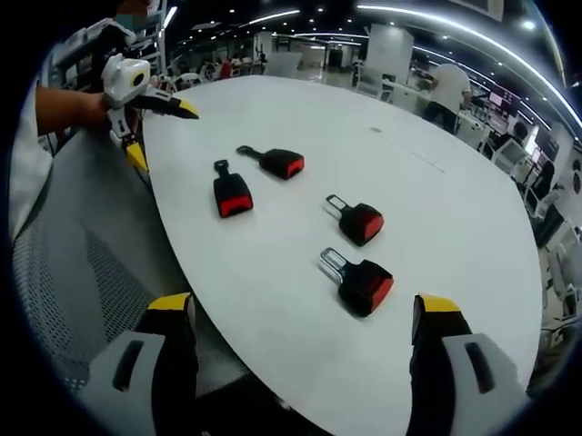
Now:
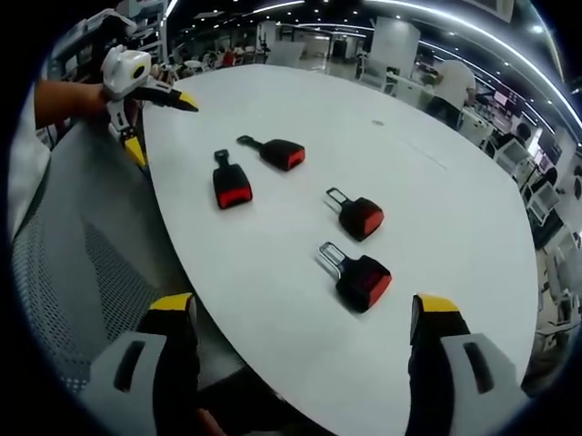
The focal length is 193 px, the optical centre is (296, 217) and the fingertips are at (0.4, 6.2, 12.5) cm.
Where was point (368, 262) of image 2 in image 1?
[370, 267]
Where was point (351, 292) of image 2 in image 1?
[354, 296]
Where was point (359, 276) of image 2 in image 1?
[361, 280]
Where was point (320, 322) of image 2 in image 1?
[323, 327]
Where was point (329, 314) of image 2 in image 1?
[331, 319]
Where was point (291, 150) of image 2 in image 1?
[290, 159]
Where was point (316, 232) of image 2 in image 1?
[317, 238]
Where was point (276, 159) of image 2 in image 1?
[276, 168]
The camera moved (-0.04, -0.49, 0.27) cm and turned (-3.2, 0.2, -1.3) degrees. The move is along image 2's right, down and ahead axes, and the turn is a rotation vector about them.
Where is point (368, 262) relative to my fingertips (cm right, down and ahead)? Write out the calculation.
Same point in image 1: (370, 267)
Lens distortion: small
Without the rotation = (370, 267) rotated by (3.2, -0.2, 1.3) degrees = (367, 257)
Disparity in y = 257 - 262 = -5 px, too small to triangulate
Estimated depth ~ 20.4 cm
Right of the camera ~ 8.2 cm
Down from the camera ~ 5.1 cm
Offset = (right, down, depth) - fingertips = (8.2, 5.1, 20.4) - (0.4, 6.2, 12.5) = (7.8, -1.1, 7.9) cm
Would the fingertips close on that exact spot? no
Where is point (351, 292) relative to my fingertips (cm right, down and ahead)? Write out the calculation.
Same point in image 1: (354, 296)
Lens distortion: small
Without the rotation = (354, 296) rotated by (3.2, -0.2, 1.3) degrees = (350, 285)
Disparity in y = 285 - 292 = -7 px, too small to triangulate
Estimated depth ~ 18.7 cm
Right of the camera ~ 5.8 cm
Down from the camera ~ 7.9 cm
Offset = (right, down, depth) - fingertips = (5.8, 7.9, 18.7) - (0.4, 6.2, 12.5) = (5.4, 1.7, 6.2) cm
Would the fingertips close on that exact spot? no
